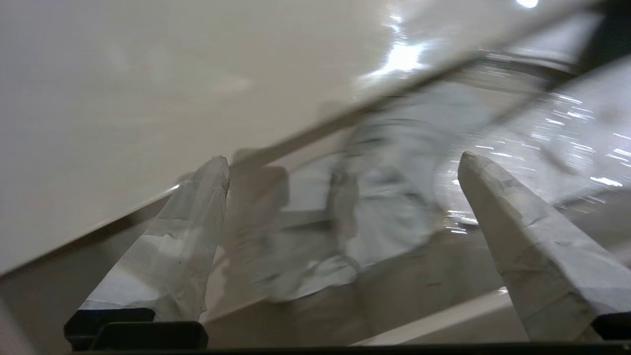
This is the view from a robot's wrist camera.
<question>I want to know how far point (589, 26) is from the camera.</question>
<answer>0.33 meters.</answer>
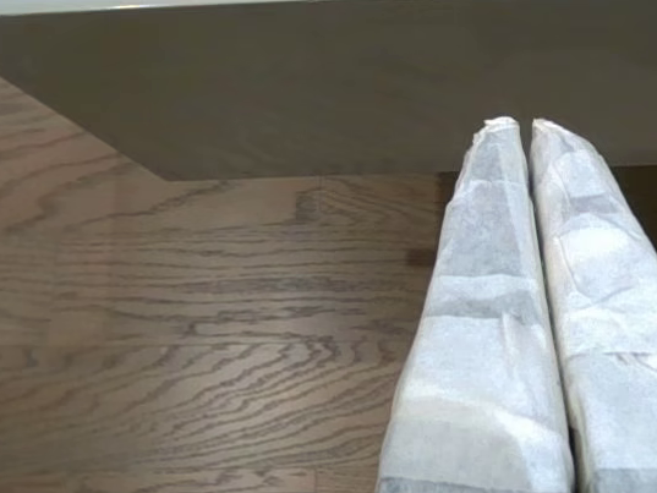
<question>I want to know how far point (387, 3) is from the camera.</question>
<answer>0.29 meters.</answer>
